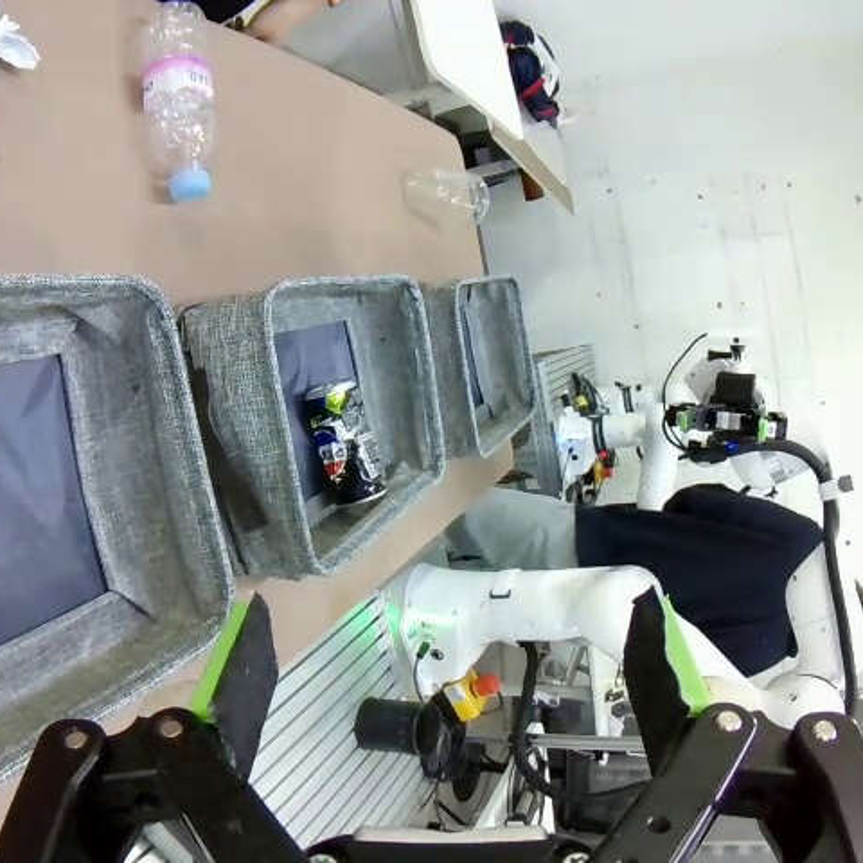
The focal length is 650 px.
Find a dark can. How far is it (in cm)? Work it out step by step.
Position in the image: (333, 405)
Opposite edges: (327, 386), (362, 503)
Apparent span = sqrt((362 - 327)**2 + (503 - 386)**2) = 122 px
Real span ~ 11.1 cm
Distance from the camera = focal length * real span / apparent span = 650 * 11.1 / 122 = 59.1 cm
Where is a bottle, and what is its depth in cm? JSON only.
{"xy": [178, 76], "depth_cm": 41.6}
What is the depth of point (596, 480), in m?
2.29
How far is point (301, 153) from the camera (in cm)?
63.7
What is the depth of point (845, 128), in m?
2.62
